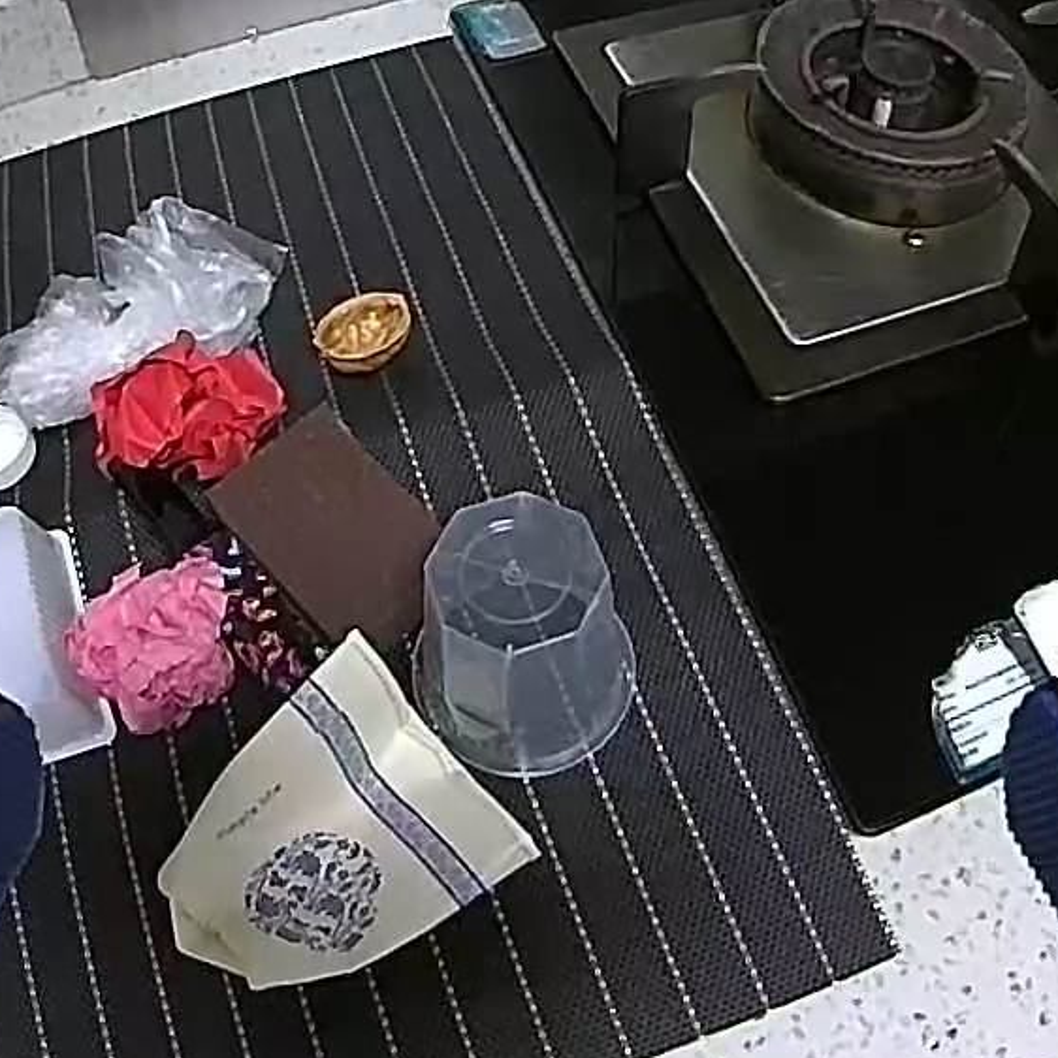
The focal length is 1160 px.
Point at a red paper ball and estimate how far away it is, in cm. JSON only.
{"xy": [187, 405], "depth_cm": 36.9}
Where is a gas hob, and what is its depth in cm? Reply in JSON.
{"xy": [870, 151], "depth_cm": 41.7}
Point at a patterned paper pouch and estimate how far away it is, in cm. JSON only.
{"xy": [336, 849], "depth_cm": 30.5}
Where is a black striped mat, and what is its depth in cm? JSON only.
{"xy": [569, 927], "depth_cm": 29.9}
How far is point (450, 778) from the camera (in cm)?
31.7
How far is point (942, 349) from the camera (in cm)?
40.2
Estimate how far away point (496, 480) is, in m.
0.39
